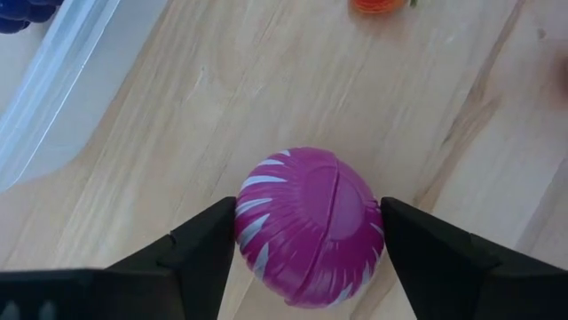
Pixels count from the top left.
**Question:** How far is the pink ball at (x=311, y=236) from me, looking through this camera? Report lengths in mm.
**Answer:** The pink ball at (x=311, y=236) sits about 88 millimetres away.

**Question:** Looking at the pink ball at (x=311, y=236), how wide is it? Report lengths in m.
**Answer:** About 0.053 metres.

